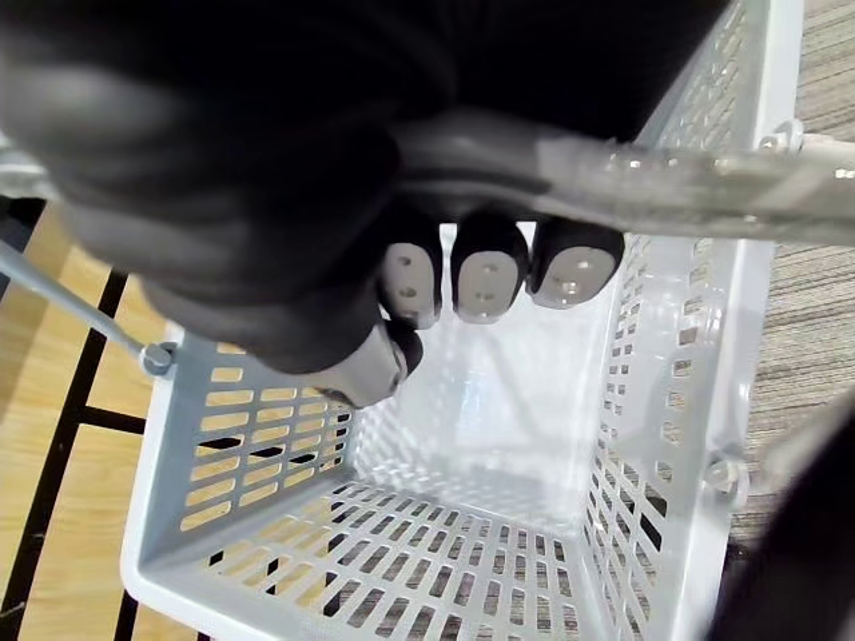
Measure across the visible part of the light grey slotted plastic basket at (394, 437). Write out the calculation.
True size ≈ 26.4 cm
Edge pixels: (145, 436), (742, 439)
Size in the image = √((742 - 145)² + (439 - 436)²) = 597 px
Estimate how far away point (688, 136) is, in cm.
19.5
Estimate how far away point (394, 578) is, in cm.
23.8
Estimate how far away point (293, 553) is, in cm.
24.3
